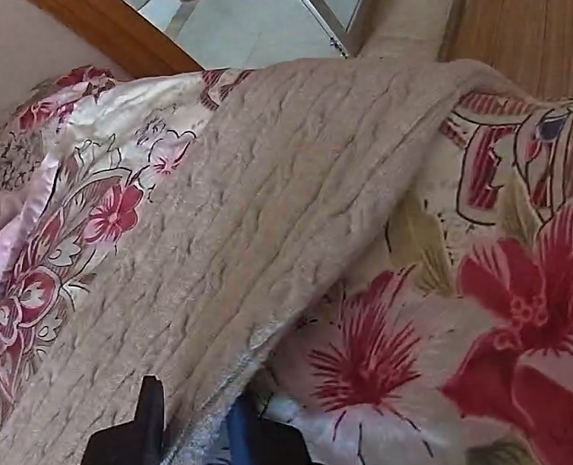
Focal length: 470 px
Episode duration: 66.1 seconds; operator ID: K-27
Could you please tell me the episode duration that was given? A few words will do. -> 66.1 seconds
How far does the spot at pixel [441, 188] lie from the point of view of this shot, in cm? Number only. -> 11.9
which is deeper the point at [272, 233] or the spot at pixel [275, 86] -> spot at pixel [275, 86]
How far does the spot at pixel [362, 216] lie from the point of view of this shot, in cm? Number only. -> 12.2
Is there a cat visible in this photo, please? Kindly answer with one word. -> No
How far into the scene is the spot at pixel [150, 325], counting from the camera, in cm? Number only. -> 14.5
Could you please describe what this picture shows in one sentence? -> A beige cable-knit item lies across shiny fabric printed with red and pink flowers, with dark gripper tips at the bottom edge.
